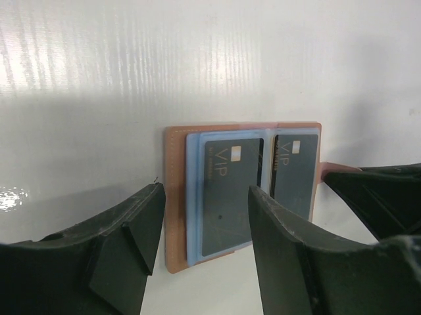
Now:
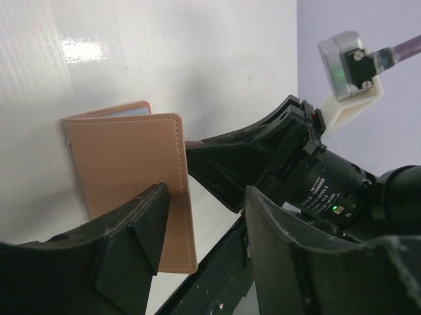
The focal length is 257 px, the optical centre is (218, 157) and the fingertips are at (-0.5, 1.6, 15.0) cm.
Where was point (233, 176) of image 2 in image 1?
[392, 210]
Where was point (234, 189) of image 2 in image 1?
[390, 223]
